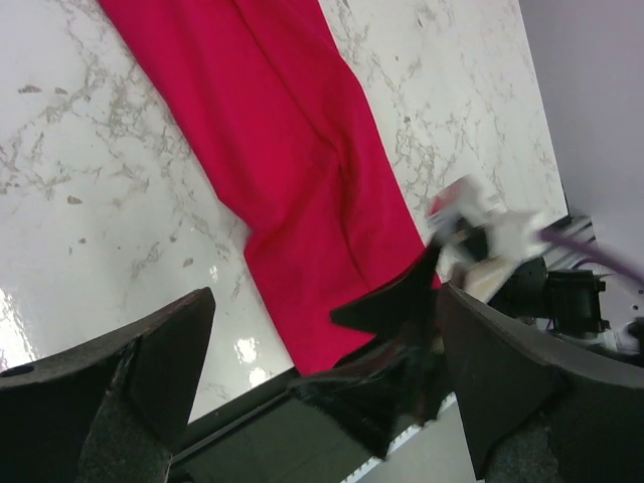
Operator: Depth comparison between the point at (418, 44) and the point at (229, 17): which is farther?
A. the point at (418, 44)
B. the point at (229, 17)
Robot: A
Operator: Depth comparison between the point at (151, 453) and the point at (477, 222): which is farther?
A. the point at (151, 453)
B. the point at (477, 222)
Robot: B
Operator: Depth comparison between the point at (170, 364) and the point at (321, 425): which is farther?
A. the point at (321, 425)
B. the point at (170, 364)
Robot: A
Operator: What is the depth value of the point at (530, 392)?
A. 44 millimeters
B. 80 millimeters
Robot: B
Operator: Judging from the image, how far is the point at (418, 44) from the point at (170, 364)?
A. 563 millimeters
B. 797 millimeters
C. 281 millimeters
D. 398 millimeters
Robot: A
